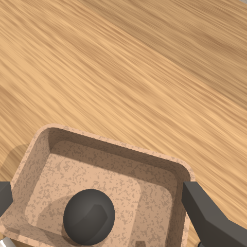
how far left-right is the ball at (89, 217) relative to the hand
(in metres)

left: 0.010

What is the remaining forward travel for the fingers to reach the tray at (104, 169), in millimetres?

83

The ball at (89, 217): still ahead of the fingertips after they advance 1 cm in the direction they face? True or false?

true

